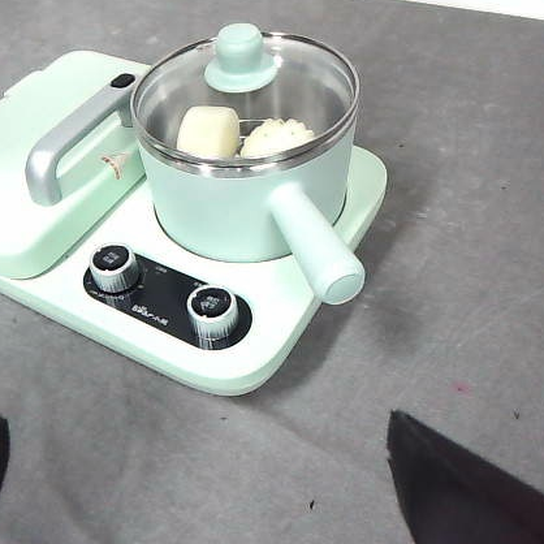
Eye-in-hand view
[request] When handing tools across in bottom-to-top image order, which of the green knob or the ridged shell-like bun at (277, 137) passes over first?
[reply] The ridged shell-like bun.
[request] Suppose the ridged shell-like bun at (277, 137) stays put and the gripper edges right from the camera's view. Does the gap between them shrink?
[reply] Yes.
[request] If this photo were turned upside down, which would then appear lower in it: the ridged shell-like bun at (277, 137) or the green knob?
[reply] The green knob.
